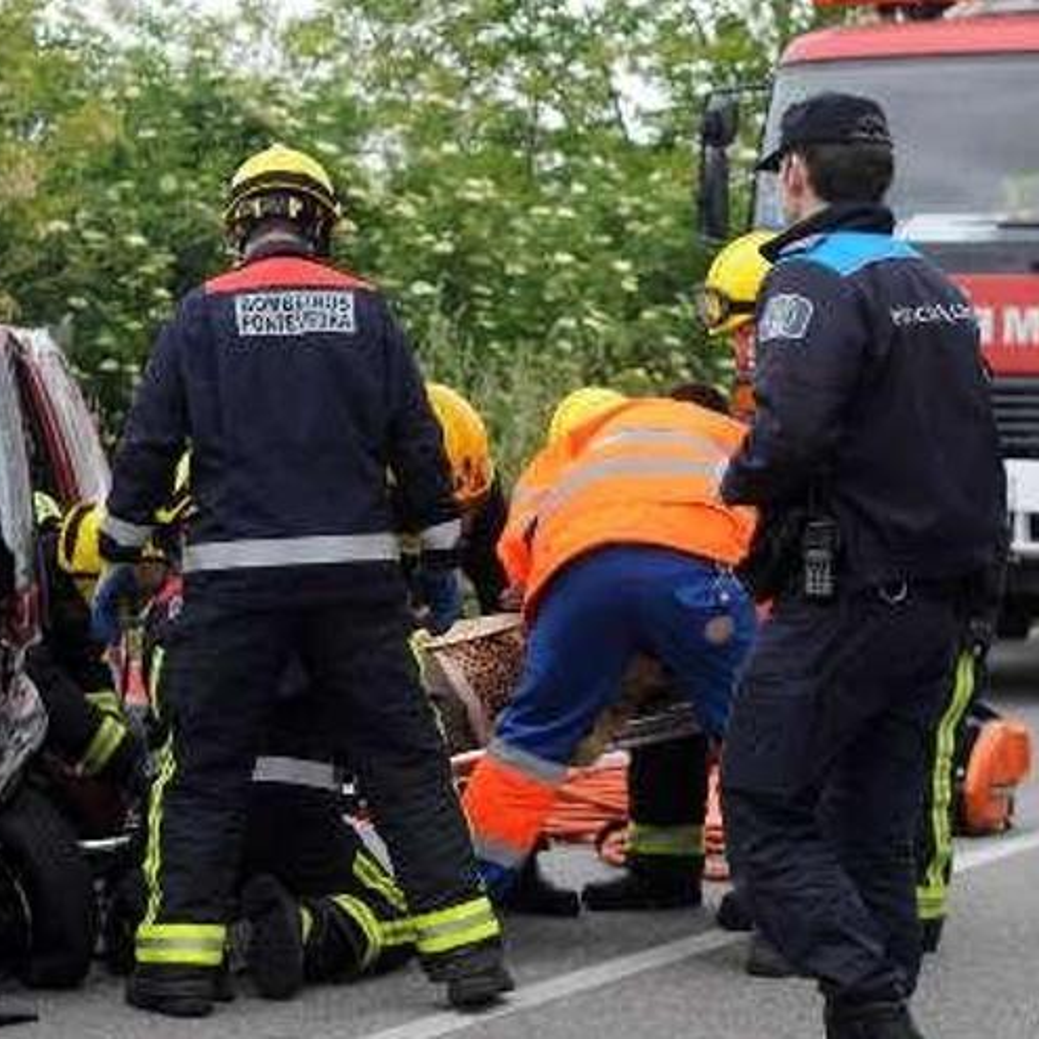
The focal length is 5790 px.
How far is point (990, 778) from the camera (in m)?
16.874
